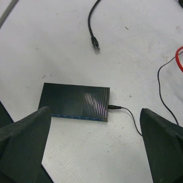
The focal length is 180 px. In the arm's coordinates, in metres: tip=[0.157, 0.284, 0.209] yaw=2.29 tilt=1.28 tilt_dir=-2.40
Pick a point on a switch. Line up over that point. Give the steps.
Switch: at (75, 102)
Spot straight below the gripper: (103, 141)
Error right in the image ≈ -0.055 m
Error up in the image ≈ 0.072 m
Image right, in the arm's axes = (cos(yaw), sin(yaw)) = (cos(2.29), sin(2.29)) = (-0.659, 0.752)
Image up, in the arm's axes = (-sin(yaw), cos(yaw)) = (-0.752, -0.659)
Move = error right * image right + error up * image up = -0.055 * (-0.659, 0.752) + 0.072 * (-0.752, -0.659) = (-0.018, -0.089) m
Goal = tip + move = (0.157, 0.284) + (-0.018, -0.089) = (0.139, 0.195) m
Length of the move = sqrt((-0.018)^2 + (-0.089)^2) = 0.091 m
Lined up before the move (within 0.02 m)? 0.091 >= 0.02, so no
